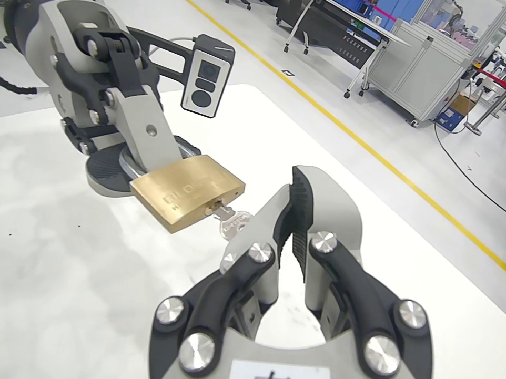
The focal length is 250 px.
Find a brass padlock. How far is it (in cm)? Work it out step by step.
Position in the image: (188, 190)
Opposite edges: (148, 209), (227, 170)
Size in the image = √((227 − 148)² + (209 − 170)²) = 88 px
Actual size ≈ 4.6 cm
Depth = focal length × actual size / size in the image = 250 × 4.6 / 88 = 13.1 cm
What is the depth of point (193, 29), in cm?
249.4
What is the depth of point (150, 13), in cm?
241.1
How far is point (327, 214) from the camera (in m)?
0.096
